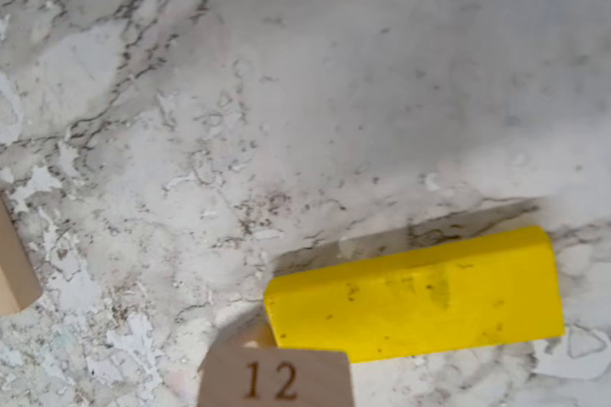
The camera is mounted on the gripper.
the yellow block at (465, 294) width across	3.2cm
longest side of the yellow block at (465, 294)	8.9cm
